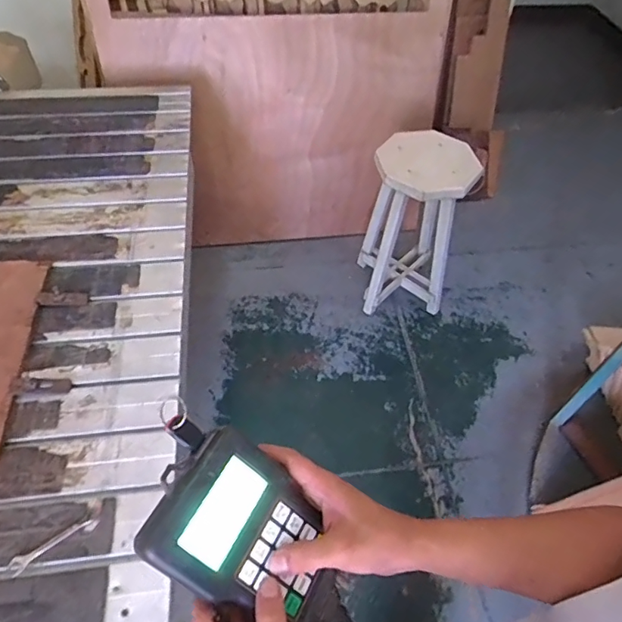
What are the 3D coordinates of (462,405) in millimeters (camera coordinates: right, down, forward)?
(538, 337, 1729)

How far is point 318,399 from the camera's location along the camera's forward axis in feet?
5.668

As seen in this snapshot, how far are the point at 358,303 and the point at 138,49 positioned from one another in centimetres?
118.5

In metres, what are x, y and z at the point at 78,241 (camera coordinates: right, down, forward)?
(-0.528, -0.159, 1.106)

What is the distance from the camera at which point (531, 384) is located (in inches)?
69.62

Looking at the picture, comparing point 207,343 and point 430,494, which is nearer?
point 430,494

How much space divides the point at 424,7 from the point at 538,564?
185.6cm

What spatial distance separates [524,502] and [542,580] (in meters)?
1.256

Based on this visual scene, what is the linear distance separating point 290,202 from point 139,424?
4.704ft

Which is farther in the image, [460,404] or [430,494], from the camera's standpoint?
[460,404]

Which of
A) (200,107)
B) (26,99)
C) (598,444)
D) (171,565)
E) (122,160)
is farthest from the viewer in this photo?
(200,107)

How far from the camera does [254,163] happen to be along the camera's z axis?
198.6 cm

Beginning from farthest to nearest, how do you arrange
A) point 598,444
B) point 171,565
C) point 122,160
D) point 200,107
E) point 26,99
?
point 200,107 > point 598,444 > point 26,99 > point 122,160 > point 171,565

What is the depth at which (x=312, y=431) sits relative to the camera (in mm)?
1683

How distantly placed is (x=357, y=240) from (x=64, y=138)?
1.212m

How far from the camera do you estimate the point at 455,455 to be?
1599 mm

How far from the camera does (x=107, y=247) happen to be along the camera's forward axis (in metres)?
1.082

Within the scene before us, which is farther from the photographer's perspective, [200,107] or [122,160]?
[200,107]

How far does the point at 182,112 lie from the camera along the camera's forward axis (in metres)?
1.427

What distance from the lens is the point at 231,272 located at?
2.006m

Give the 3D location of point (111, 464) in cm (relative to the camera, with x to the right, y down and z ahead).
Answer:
(-32.8, 25.3, 80.3)

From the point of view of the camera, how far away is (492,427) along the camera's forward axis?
1665 millimetres

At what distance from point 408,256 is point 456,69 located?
95.6 cm
